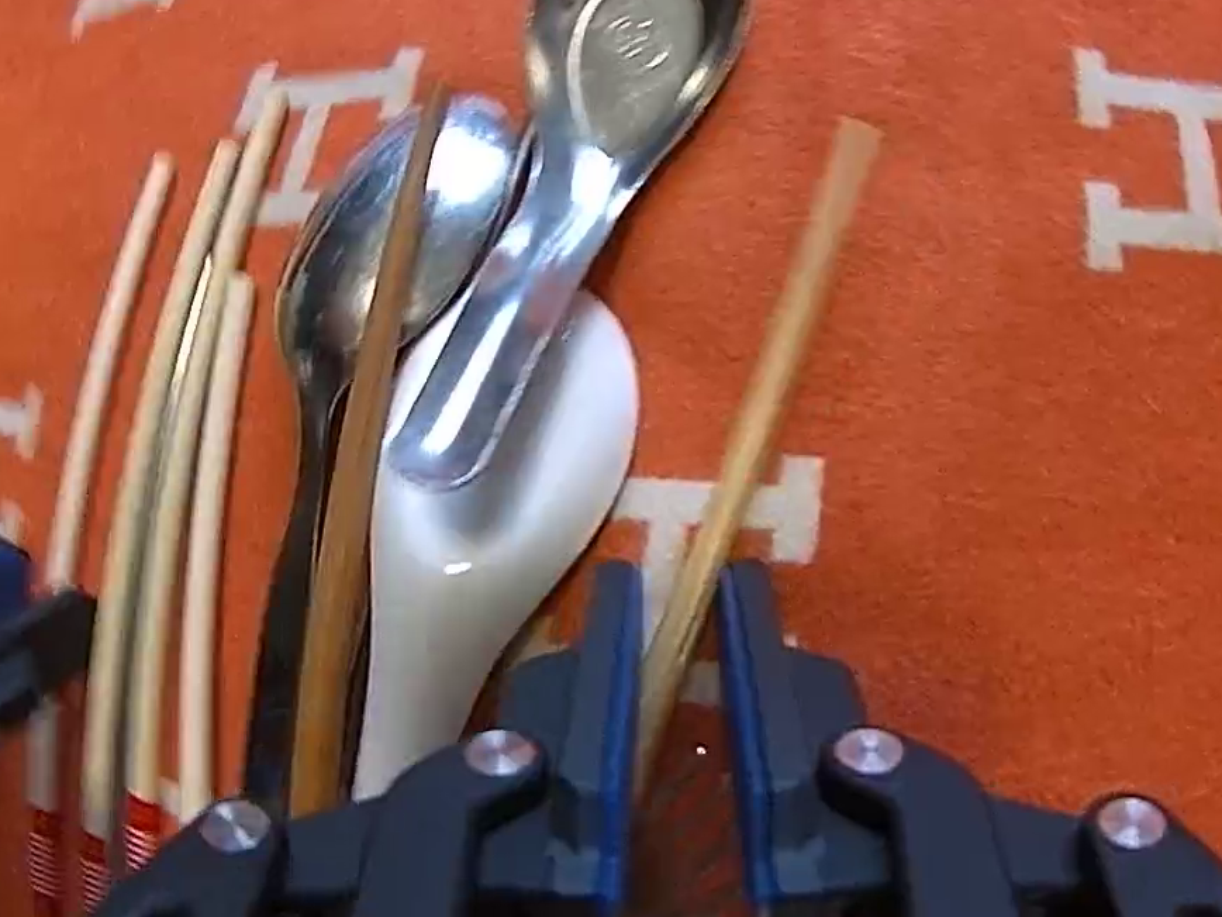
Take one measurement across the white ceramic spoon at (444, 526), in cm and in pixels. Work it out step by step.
True span ≈ 3.0 cm
Edge pixels: (377, 481), (545, 595)
Apparent span = √((545 - 377)² + (595 - 481)²) = 203 px
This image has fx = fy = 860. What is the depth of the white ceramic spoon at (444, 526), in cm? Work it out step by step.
Depth = focal length · true span / apparent span = 860 · 3.0 / 203 = 12.7 cm
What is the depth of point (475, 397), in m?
0.12
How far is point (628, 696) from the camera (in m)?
0.09
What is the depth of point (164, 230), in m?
0.17
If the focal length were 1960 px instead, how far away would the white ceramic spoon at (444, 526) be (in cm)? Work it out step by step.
Depth = focal length · true span / apparent span = 1960 · 3.0 / 203 = 29.0 cm
